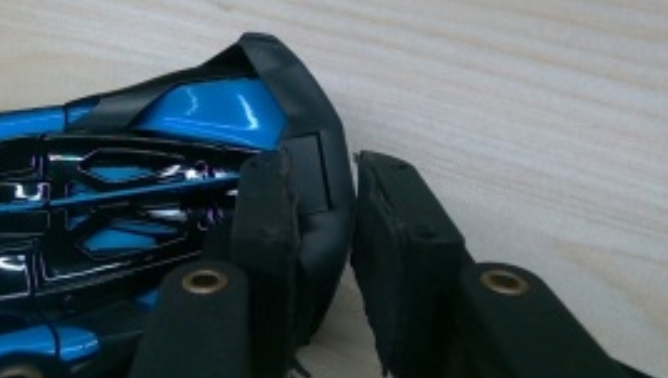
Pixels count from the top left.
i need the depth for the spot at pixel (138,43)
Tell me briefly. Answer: The range from the camera to the spot at pixel (138,43) is 161 millimeters.
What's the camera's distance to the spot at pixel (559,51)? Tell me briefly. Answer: The camera sees the spot at pixel (559,51) at a depth of 159 millimeters.
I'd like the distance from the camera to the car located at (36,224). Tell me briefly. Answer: In camera coordinates, the car located at (36,224) has a depth of 92 millimeters.
